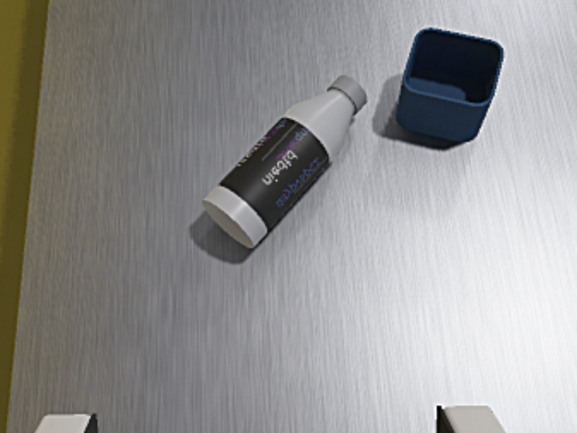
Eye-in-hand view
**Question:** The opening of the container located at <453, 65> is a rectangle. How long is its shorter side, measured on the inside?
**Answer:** 2.2 in.

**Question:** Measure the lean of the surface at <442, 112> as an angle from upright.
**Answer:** 0°.

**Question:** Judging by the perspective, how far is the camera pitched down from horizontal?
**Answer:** 66°.

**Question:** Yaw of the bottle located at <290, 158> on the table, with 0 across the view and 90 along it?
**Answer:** 50°.

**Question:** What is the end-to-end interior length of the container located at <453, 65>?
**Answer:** 2.5 in.

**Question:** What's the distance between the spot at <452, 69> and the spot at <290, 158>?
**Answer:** 6.6 in.

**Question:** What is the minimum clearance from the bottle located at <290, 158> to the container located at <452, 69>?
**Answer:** 0.9 in.

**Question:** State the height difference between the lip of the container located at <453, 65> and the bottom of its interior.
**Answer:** 1.9 in.

